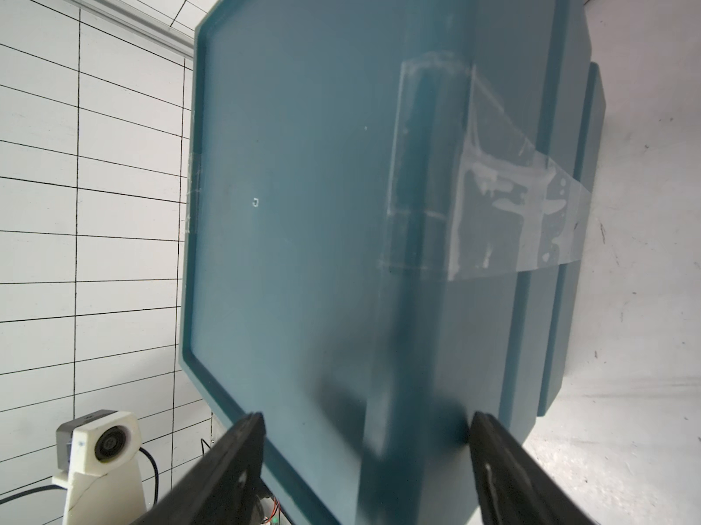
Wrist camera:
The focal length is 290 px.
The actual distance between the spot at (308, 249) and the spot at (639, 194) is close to 238 mm.
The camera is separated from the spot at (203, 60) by 186 mm.
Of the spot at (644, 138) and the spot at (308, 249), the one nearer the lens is the spot at (308, 249).
